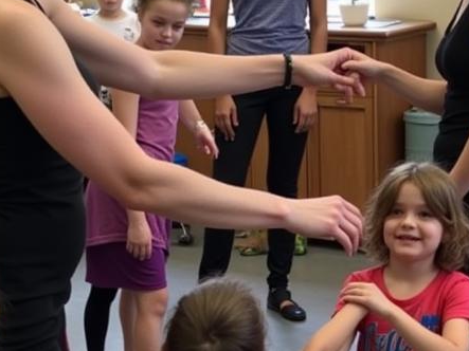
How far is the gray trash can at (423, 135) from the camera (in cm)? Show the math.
Edge pixels: (421, 110), (421, 162)
Real size ~ 24.0 cm
Apparent size = 162 - 110 = 52 px
Focal length ~ 1170 px
Depth = focal length * real size / apparent size = 1170 * 24.0 / 52 = 540.0 cm
